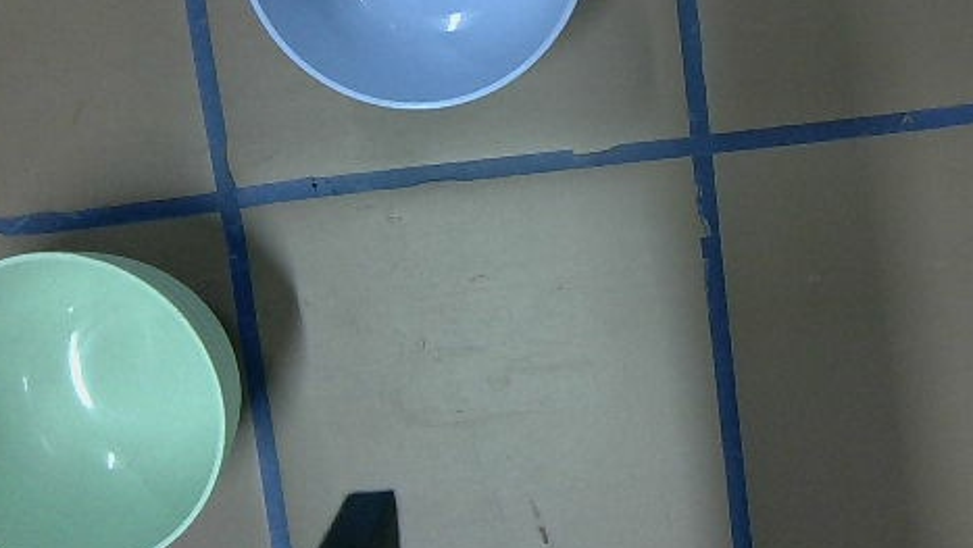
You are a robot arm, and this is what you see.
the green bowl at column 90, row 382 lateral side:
left
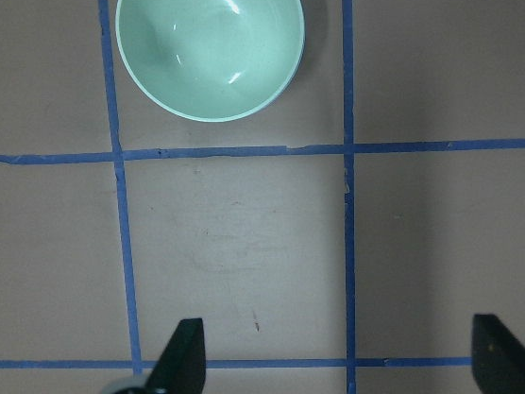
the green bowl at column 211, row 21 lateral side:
left
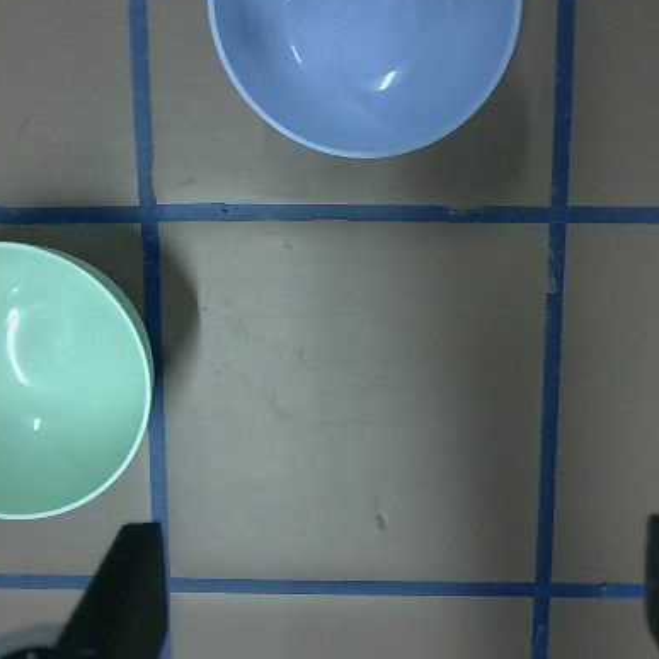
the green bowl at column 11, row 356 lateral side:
left
